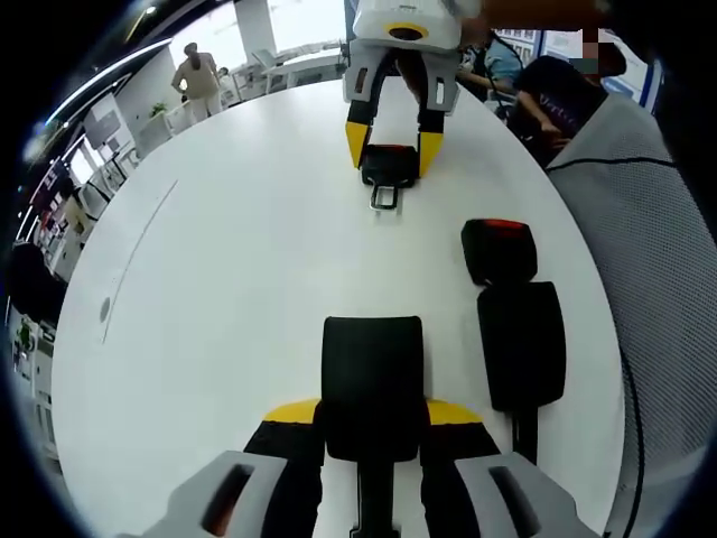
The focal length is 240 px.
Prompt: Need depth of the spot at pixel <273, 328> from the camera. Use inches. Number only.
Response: 5.9

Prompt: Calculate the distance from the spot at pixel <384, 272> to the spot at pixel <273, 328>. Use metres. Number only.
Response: 0.086

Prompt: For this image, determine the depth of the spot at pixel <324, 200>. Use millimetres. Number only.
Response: 204

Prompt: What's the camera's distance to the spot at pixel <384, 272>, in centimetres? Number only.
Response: 16.5

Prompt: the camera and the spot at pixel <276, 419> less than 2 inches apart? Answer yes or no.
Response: no

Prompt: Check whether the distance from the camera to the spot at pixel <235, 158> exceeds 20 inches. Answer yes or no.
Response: no

